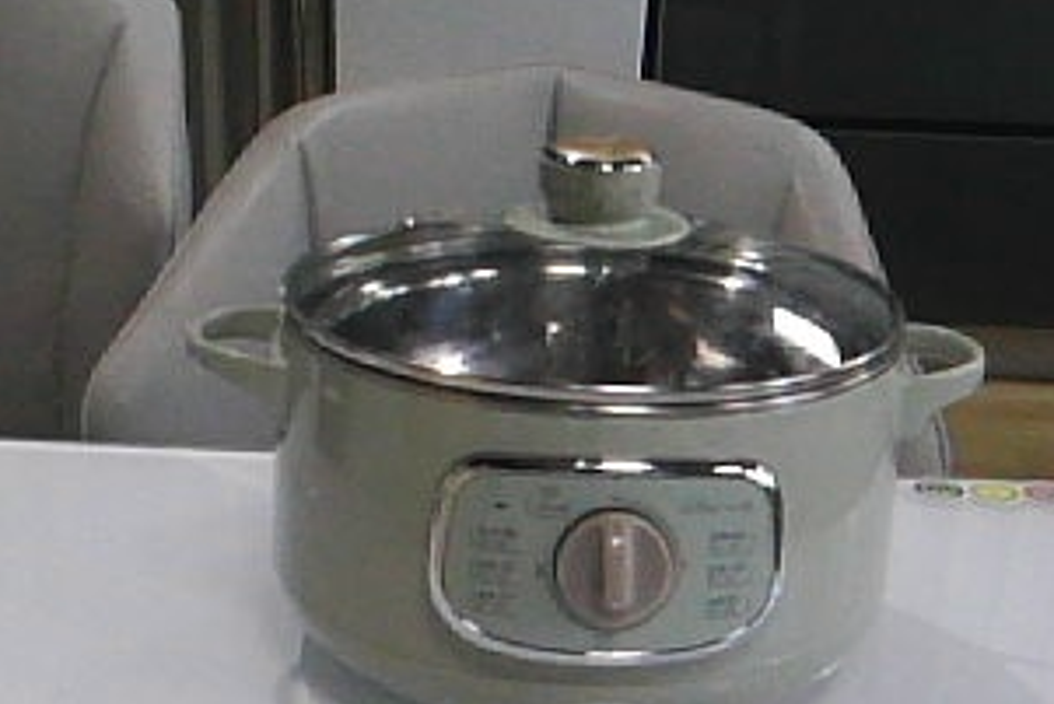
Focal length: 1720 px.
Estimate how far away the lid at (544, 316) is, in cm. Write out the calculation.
True size: about 22.6 cm
Endpoints: (295, 316), (898, 316)
Apparent size = 898 - 295 = 603 px
Distance = focal length * true size / apparent size = 1720 * 22.6 / 603 = 64.5 cm
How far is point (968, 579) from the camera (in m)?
0.79
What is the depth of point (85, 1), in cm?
145.3
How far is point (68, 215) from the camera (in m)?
1.45
